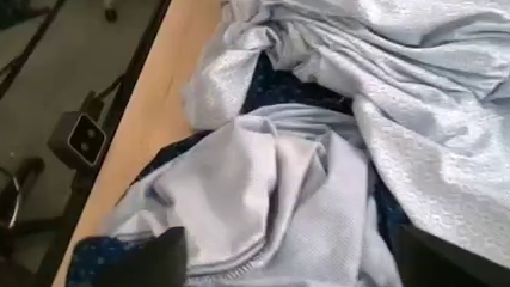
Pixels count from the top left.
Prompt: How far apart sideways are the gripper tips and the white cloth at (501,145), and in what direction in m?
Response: right: 0.174 m

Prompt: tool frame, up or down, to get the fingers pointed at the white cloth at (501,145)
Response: down

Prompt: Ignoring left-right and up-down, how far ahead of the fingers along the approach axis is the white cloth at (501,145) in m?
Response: 0.187 m

